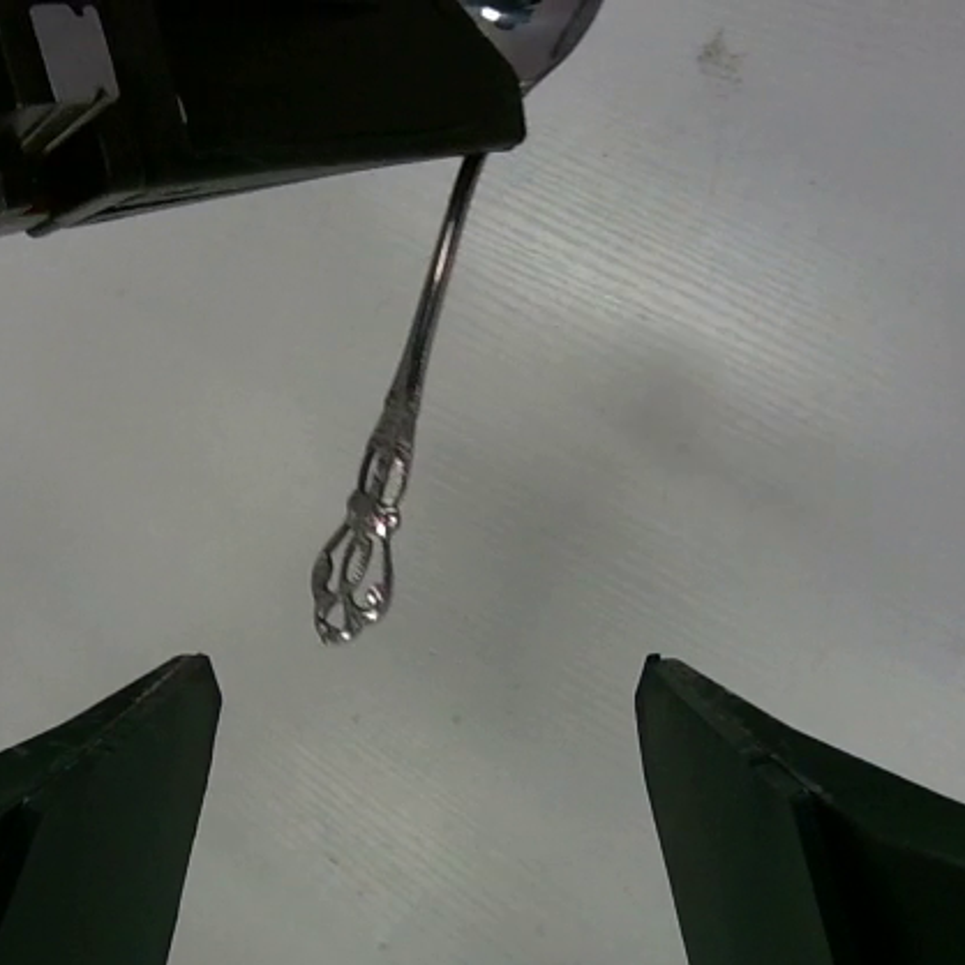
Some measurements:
gap fingertips the silver spoon at [525, 35]: 12 centimetres.
